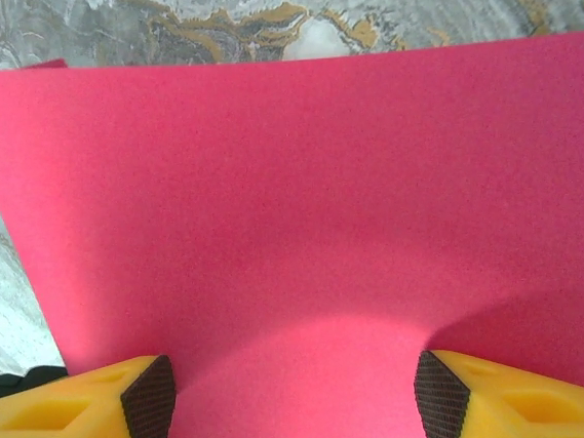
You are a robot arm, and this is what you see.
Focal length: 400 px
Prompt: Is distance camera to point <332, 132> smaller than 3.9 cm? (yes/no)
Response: no

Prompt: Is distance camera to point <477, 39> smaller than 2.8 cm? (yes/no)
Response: no

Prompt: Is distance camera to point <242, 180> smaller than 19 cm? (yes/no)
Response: yes

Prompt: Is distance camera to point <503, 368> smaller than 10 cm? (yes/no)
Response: yes

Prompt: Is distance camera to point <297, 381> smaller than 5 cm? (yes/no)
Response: no

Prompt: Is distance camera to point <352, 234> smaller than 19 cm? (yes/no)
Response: yes

